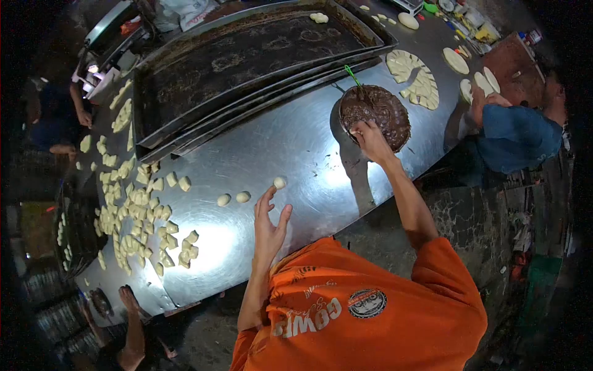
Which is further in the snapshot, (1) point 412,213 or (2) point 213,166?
(2) point 213,166

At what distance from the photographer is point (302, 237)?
0.553 m

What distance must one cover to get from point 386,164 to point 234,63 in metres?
0.530

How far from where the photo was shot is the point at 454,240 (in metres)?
1.393

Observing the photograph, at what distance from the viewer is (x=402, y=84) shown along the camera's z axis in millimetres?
590

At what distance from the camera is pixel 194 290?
0.530 m

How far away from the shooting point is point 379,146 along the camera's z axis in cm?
43.9

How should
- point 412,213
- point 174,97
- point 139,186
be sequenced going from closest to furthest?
1. point 412,213
2. point 174,97
3. point 139,186

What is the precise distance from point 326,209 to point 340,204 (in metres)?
0.044

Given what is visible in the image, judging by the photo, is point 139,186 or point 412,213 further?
point 139,186

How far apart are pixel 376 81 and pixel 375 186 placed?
39.8 centimetres

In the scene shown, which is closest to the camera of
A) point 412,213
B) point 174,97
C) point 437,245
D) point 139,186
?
point 437,245

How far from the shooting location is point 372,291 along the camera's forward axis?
0.735ft

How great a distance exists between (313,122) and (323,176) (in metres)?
0.175

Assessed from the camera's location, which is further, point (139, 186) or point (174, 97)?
point (139, 186)

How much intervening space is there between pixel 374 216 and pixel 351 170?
0.883 metres

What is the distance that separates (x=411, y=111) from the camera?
0.583 m

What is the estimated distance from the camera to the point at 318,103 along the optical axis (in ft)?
1.896

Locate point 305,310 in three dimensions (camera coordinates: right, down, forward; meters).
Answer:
(0.013, 0.198, 0.269)

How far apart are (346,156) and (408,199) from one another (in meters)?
0.241

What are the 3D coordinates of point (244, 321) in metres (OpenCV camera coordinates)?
(-0.123, 0.303, 0.350)

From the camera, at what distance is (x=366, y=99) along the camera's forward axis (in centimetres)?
53.9

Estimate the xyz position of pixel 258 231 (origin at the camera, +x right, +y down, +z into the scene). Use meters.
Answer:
(-0.083, 0.087, 0.391)
